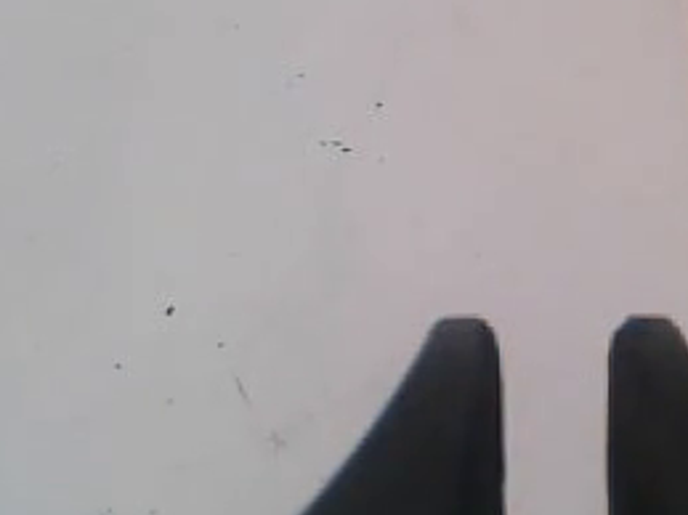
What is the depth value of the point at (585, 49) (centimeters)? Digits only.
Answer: 34.5
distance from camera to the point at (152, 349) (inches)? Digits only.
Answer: 12.6
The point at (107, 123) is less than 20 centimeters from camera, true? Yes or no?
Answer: no
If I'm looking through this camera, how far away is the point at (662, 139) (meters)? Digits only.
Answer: 0.318
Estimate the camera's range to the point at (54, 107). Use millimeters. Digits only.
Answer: 381
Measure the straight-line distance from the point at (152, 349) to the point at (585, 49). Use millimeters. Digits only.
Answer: 134
